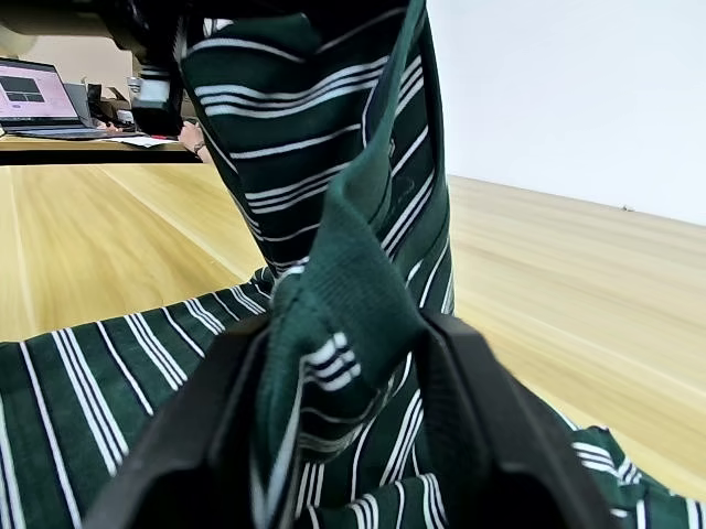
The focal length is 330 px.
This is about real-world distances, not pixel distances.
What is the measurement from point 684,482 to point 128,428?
0.255m

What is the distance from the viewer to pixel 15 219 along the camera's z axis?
384mm

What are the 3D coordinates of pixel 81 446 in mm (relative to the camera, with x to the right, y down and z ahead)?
(-117, 70, 143)

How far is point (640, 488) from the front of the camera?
14.0 cm

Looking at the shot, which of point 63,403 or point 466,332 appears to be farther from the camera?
point 63,403

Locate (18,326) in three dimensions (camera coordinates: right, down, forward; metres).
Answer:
(-0.219, 0.027, 0.216)

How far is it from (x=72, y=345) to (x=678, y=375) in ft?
1.238

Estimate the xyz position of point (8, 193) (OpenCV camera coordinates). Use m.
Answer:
(-0.488, -0.129, 0.464)

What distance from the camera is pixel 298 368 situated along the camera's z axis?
0.233ft

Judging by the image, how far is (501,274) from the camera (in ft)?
1.120

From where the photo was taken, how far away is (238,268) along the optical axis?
12.63 inches

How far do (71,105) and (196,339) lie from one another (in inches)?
57.50

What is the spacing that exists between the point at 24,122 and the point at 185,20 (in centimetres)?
135.8

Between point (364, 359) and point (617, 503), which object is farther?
point (617, 503)

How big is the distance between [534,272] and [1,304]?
460 millimetres

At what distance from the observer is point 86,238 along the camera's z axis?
354mm

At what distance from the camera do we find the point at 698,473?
153mm

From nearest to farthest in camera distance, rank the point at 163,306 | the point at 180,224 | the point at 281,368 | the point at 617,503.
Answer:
the point at 281,368, the point at 617,503, the point at 163,306, the point at 180,224

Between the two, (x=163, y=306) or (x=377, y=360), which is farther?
(x=163, y=306)

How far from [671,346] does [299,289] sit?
0.989 ft

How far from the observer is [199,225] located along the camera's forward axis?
42.2 centimetres

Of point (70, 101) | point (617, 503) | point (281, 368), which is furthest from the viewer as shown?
point (70, 101)

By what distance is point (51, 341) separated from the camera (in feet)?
0.646
